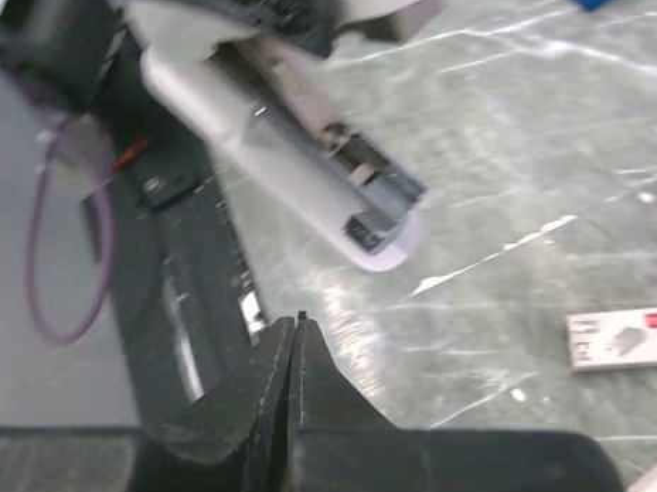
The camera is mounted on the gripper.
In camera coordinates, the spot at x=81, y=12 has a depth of 369 mm.
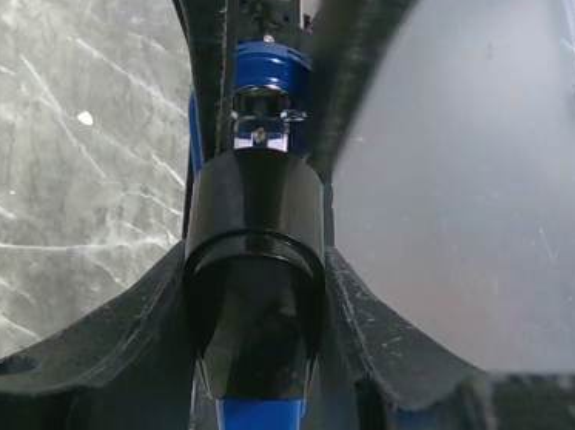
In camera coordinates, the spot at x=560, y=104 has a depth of 700 mm.
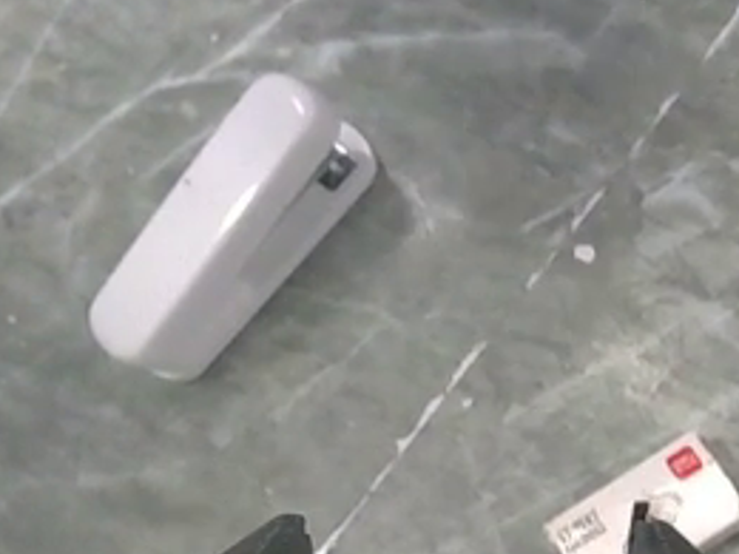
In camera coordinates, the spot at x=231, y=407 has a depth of 382 mm.
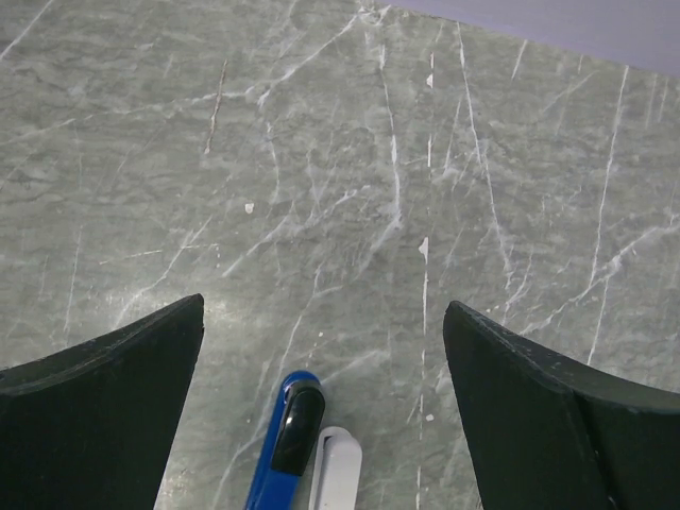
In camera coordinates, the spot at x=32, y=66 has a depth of 376 mm.
